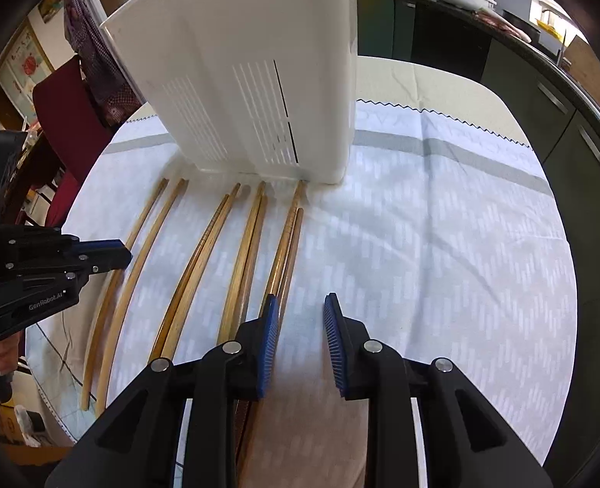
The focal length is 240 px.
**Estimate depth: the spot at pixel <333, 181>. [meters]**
0.162 meters

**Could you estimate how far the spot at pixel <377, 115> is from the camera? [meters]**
0.196 meters

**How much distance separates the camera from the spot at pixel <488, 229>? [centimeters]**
13.5 centimeters

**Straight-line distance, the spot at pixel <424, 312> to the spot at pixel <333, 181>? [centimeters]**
10.5 centimeters

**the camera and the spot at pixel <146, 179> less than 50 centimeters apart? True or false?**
true

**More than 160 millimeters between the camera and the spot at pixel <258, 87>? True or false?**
false

